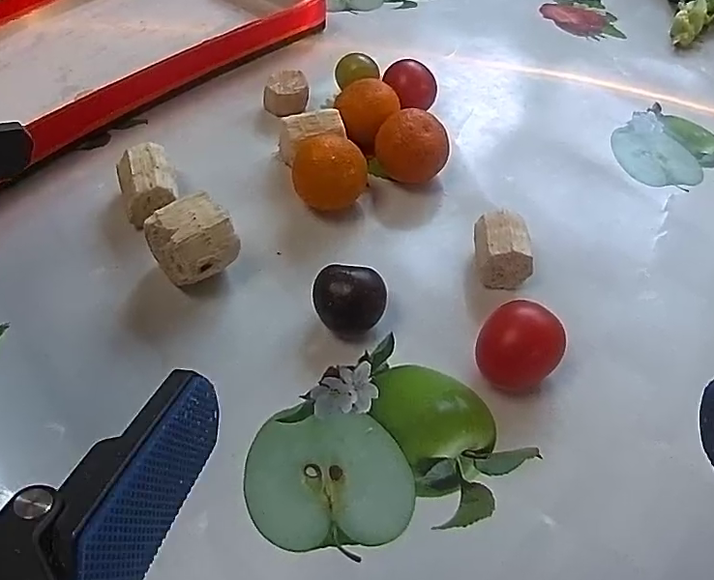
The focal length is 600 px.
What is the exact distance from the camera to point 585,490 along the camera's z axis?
0.193m

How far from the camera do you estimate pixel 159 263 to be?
0.242 m

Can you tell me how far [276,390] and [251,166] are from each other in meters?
0.129

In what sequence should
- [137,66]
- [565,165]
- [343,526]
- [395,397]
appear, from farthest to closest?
[137,66]
[565,165]
[395,397]
[343,526]

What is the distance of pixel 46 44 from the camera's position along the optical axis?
1.248ft

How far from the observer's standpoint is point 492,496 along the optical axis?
0.636 feet

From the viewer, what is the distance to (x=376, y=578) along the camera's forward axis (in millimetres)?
177

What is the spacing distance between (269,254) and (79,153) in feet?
0.455

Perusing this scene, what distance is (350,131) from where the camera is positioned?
29.4 cm

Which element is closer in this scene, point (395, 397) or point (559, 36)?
point (395, 397)

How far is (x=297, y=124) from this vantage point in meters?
0.281

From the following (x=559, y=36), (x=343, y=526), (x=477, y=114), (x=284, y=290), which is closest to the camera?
(x=343, y=526)

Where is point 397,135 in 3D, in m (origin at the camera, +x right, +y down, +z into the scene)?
(0.018, -0.072, 0.274)

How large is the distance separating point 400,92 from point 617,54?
0.199 m

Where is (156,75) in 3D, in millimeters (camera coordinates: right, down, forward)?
(-118, -116, 310)

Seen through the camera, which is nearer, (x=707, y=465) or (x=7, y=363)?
(x=707, y=465)

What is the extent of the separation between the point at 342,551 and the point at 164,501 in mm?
104

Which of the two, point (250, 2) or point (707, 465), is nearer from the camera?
point (707, 465)

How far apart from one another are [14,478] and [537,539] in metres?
0.188

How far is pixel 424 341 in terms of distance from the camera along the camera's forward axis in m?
0.235

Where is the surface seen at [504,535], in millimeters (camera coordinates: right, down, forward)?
(46, 84, 185)

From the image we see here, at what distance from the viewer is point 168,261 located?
0.234 m

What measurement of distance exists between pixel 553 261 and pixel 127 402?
0.630ft
